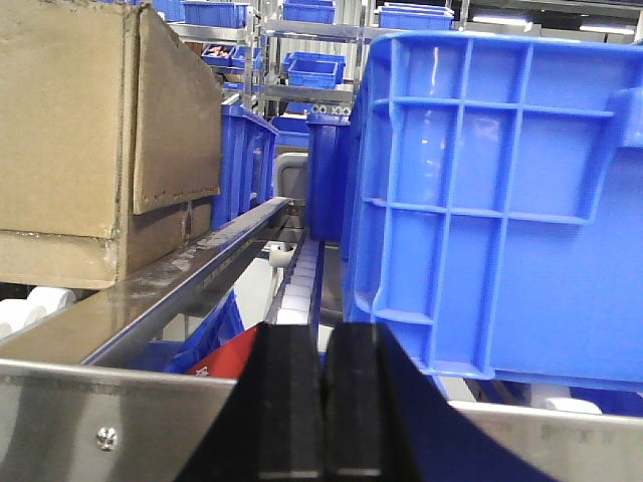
- depth of the spot at x=529, y=84: 24.2 centimeters
- depth of the bright blue plastic bin @ x=491, y=201: 25.1 centimeters
- depth of the spot at x=164, y=155: 39.7 centimeters
- depth of the spot at x=210, y=436: 7.7 centimeters
